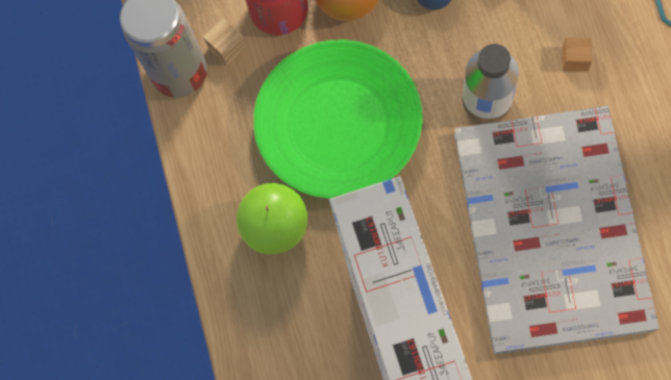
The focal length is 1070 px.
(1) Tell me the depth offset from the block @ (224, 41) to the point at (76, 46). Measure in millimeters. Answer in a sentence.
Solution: The front-to-back separation from the block @ (224, 41) back to the point at (76, 46) is 926 mm.
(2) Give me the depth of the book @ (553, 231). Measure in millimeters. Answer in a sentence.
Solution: The book @ (553, 231) lies at roughly 1038 mm from the camera.
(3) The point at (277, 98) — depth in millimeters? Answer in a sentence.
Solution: The camera sees the point at (277, 98) at a depth of 1100 mm.
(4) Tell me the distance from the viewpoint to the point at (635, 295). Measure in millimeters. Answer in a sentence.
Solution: From the viewpoint of this photo, the point at (635, 295) is 1015 mm away.
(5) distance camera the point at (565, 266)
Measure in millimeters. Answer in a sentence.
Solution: The point at (565, 266) is at a depth of 1027 mm.
